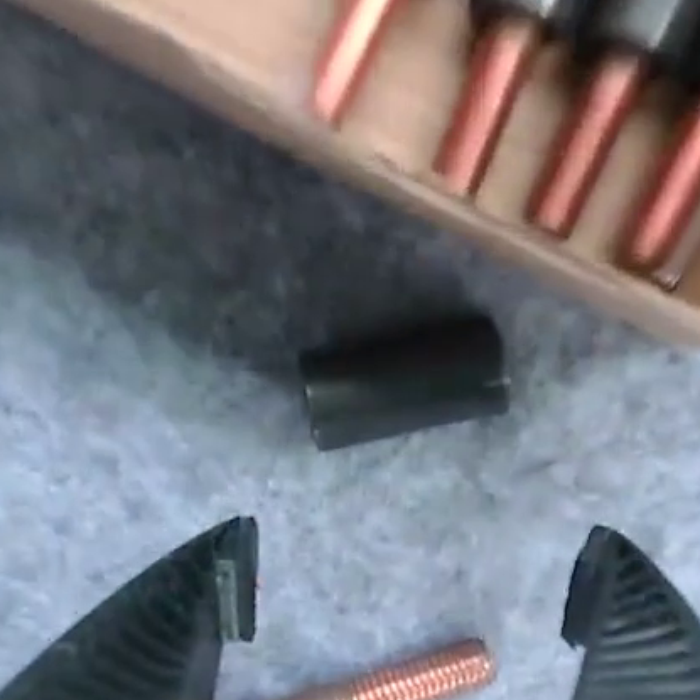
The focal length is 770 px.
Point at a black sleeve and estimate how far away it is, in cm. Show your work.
Location: (402, 382)
Opposite edges: (305, 398), (503, 356)
Size in pixels = √((503 - 305)² + (398 - 356)²) = 202 px
Real size ≈ 3.4 cm
Distance from the camera = focal length × real size / size in pixels = 770 × 3.4 / 202 = 13.0 cm
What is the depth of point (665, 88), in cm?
13.8
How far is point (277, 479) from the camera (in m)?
0.145
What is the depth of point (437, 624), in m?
0.148
